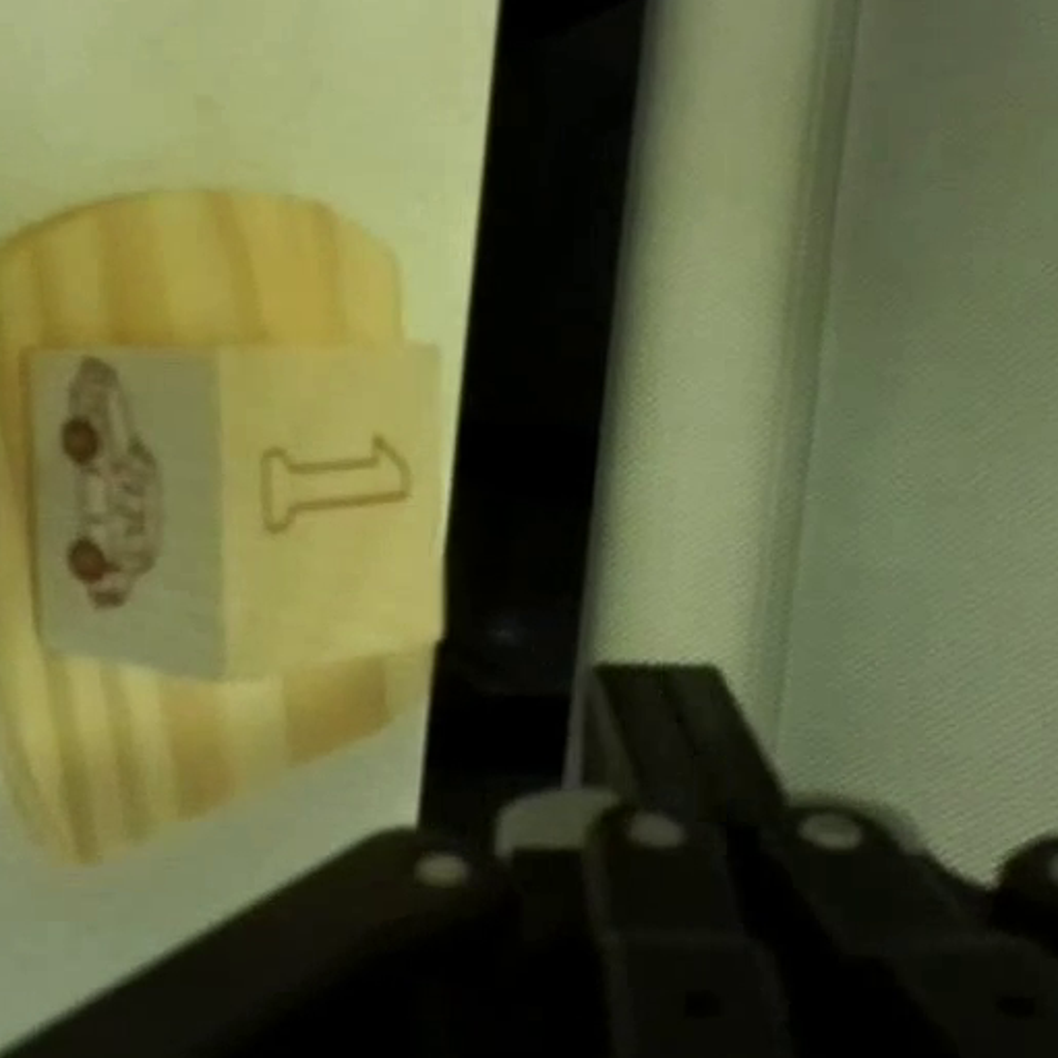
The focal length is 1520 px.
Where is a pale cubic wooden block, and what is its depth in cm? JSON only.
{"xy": [234, 516], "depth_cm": 13.9}
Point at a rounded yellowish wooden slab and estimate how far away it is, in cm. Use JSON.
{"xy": [179, 270], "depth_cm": 16.9}
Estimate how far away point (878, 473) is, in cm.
25.8
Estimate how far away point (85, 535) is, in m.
0.153
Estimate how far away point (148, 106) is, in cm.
17.1
